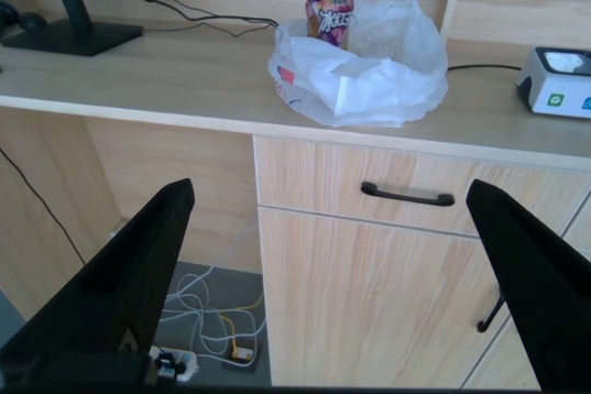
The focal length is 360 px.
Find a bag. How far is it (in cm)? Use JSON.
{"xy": [374, 86], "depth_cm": 37.0}
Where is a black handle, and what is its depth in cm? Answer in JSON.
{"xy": [369, 188], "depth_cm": 46.3}
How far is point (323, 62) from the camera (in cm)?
38.3
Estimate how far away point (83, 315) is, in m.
0.07
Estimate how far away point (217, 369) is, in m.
1.08
